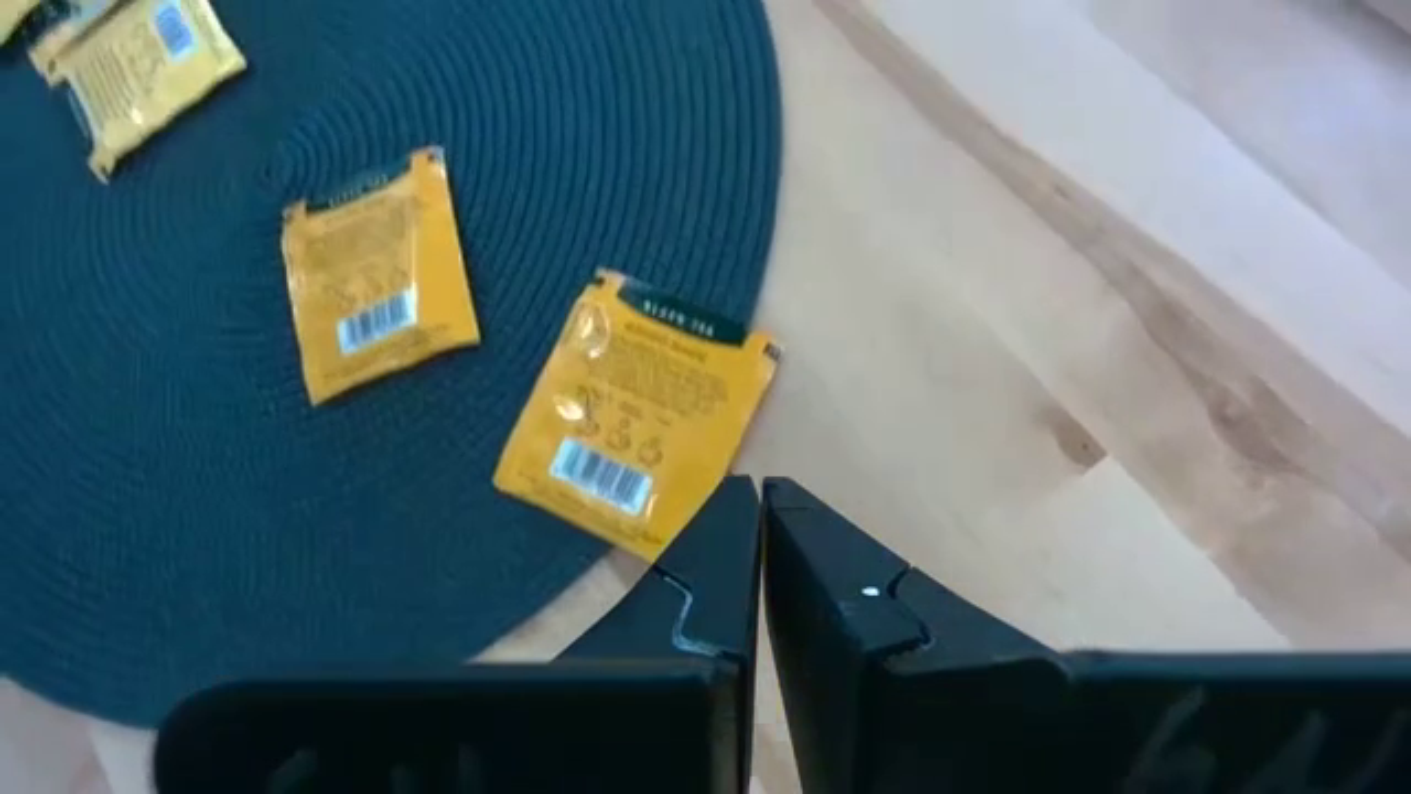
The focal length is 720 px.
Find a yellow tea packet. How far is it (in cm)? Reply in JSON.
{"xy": [636, 406], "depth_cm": 21.4}
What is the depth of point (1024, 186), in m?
0.214
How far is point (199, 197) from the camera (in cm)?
26.9
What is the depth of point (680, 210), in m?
0.231
